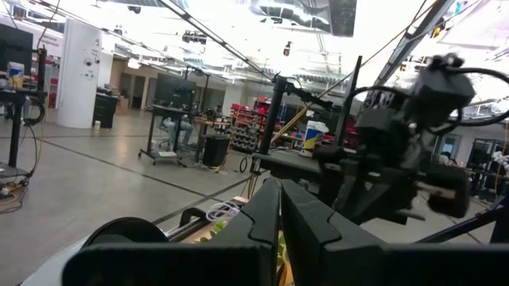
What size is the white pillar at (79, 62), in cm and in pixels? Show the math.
Actual span ≈ 166.6 cm
Opposite edges: (73, 127), (84, 23)
Span in pixels = √((84 - 73)² + (127 - 23)²) = 105 px
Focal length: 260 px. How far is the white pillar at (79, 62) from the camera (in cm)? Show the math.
Depth = focal length · actual span / span in pixels = 260 · 166.6 / 105 = 412.5 cm
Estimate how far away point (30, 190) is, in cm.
227.7
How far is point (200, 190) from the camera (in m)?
2.914
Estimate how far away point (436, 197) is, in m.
0.280
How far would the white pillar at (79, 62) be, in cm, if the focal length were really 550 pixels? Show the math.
Depth = focal length · actual span / span in pixels = 550 · 166.6 / 105 = 872.7 cm
